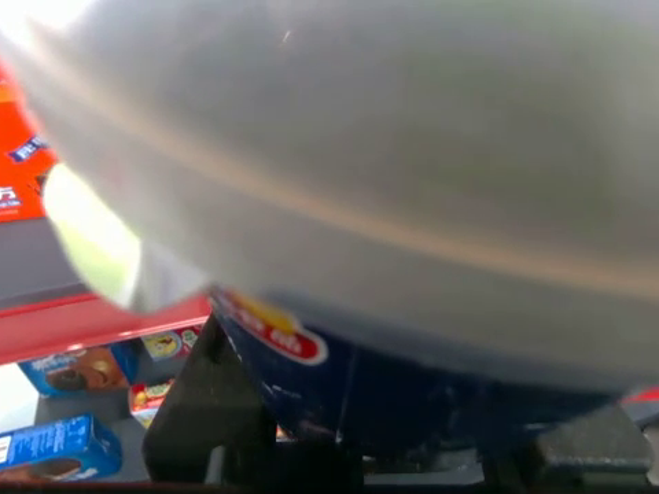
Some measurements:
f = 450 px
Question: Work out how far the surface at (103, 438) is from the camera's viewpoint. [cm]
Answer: Roughly 56.4 cm

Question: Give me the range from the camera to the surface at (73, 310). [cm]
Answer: Roughly 29.8 cm

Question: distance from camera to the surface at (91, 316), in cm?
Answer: Roughly 30.0 cm

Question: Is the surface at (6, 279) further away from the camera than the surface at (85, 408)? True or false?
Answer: False

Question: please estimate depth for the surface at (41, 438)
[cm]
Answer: Roughly 53.9 cm

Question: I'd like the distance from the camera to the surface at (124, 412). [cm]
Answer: Roughly 62.8 cm

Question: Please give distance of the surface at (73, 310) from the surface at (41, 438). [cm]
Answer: Roughly 35.2 cm

